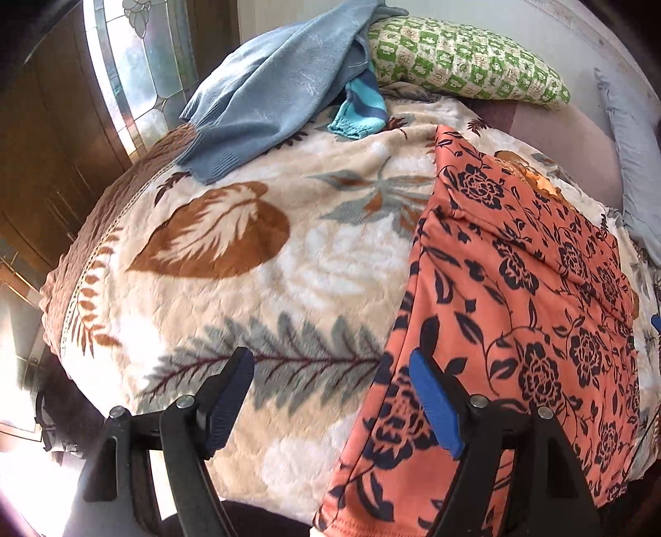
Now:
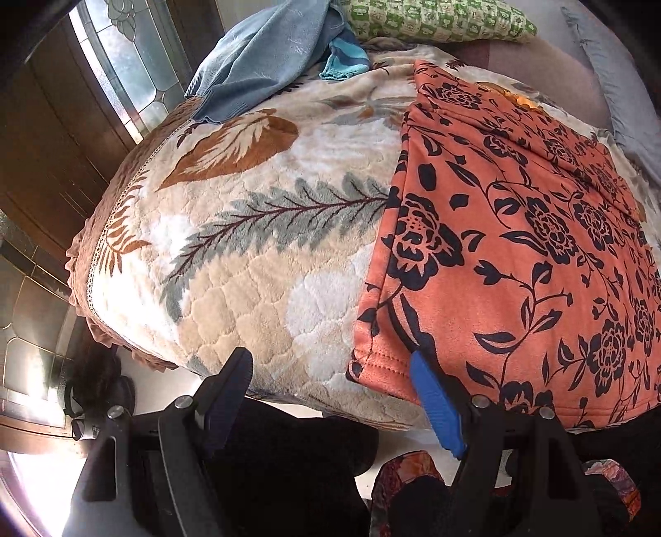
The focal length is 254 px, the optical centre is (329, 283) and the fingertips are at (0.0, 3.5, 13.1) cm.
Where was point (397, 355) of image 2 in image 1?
[358, 522]
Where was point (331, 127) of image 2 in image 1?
[330, 228]
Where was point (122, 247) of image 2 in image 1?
[92, 330]
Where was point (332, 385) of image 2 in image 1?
[300, 515]
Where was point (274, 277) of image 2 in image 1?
[251, 433]
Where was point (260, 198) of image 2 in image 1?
[237, 330]
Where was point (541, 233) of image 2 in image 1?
[529, 390]
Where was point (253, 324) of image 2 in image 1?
[231, 468]
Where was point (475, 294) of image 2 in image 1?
[441, 471]
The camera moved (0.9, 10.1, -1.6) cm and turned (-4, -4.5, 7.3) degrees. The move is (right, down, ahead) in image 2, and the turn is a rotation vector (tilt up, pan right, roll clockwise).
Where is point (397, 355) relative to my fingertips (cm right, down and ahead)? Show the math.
Match in image 1: (358, 522)
Lens distortion: too large to triangulate
Depth ≈ 13.1 cm
Right of the camera ≈ 3.7 cm
Down from the camera ≈ 3.9 cm
From the fingertips = (right, down, depth) - fingertips = (3.7, 3.9, 13.1) - (0.0, 3.5, 13.1) = (3.7, 0.4, 0.0) cm
Between the fingers? maybe
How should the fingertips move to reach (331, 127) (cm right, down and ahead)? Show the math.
Match in image 1: (330, 228)
Lens distortion: too large to triangulate
Depth ≈ 23.6 cm
Right of the camera ≈ 0.2 cm
Down from the camera ≈ -16.8 cm
From the fingertips = (right, down, depth) - fingertips = (0.2, -16.8, 23.6) - (0.0, 3.5, 13.1) = (0.2, -20.3, 10.5) cm
Between the fingers? no
